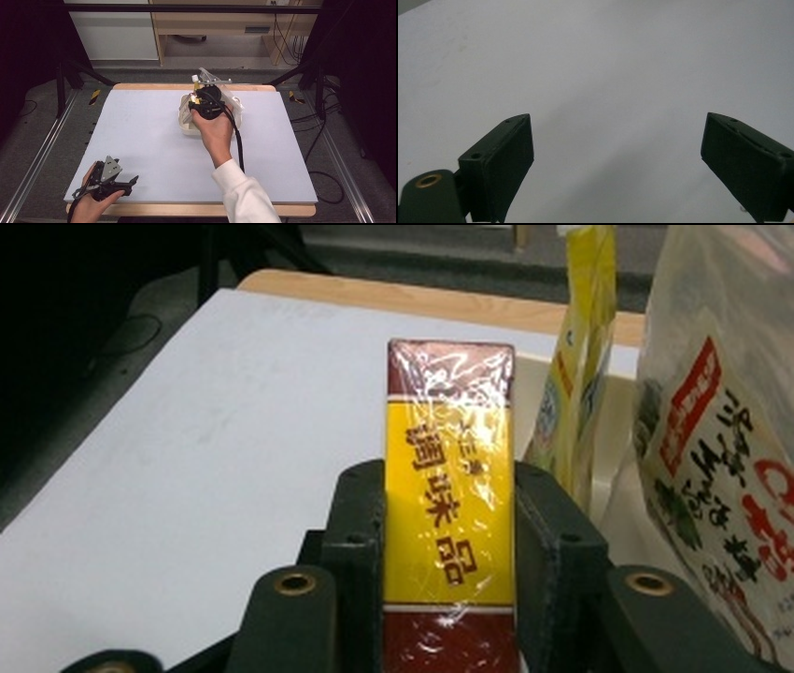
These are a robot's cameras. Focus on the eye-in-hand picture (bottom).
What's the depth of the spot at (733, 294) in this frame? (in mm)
132 mm
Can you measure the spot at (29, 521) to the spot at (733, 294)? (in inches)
19.3 in
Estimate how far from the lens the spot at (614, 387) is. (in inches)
10.9 in
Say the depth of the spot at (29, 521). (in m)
0.413 m
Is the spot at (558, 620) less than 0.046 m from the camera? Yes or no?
no
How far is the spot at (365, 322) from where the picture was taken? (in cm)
47.8 cm
